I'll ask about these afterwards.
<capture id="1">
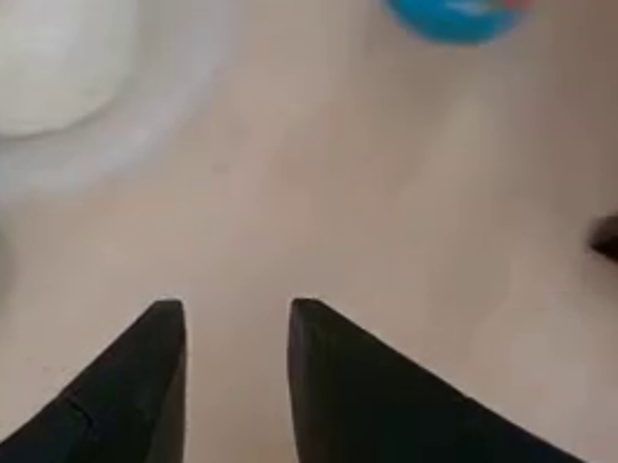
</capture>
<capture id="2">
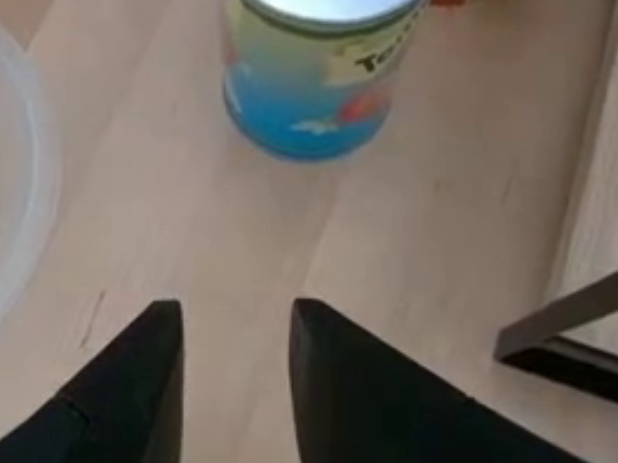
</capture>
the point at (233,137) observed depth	29.9 centimeters.
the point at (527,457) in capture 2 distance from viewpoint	6.8 centimeters.
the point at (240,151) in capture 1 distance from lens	30.5 centimeters.
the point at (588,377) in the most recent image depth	27.4 centimeters.
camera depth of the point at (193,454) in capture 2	26.4 centimeters.
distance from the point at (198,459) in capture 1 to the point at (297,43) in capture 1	16.9 centimeters.
